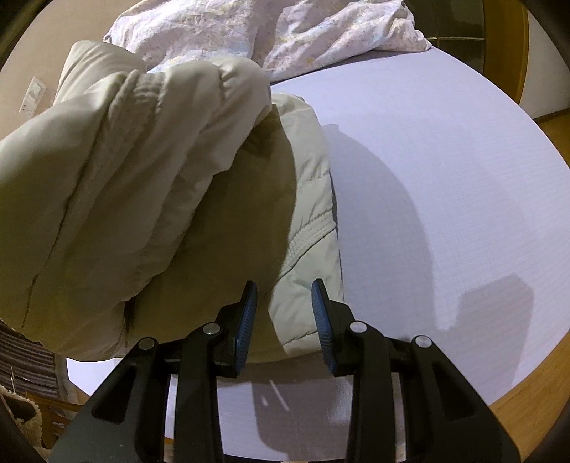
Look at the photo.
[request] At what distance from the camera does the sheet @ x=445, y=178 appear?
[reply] about 16.1cm
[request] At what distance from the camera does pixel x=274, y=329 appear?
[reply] about 11.6cm
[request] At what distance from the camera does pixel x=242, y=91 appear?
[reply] about 10.1cm
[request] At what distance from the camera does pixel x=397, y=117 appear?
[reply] about 21.1cm
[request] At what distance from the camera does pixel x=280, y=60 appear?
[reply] about 29.9cm
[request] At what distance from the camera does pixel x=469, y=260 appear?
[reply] about 12.7cm
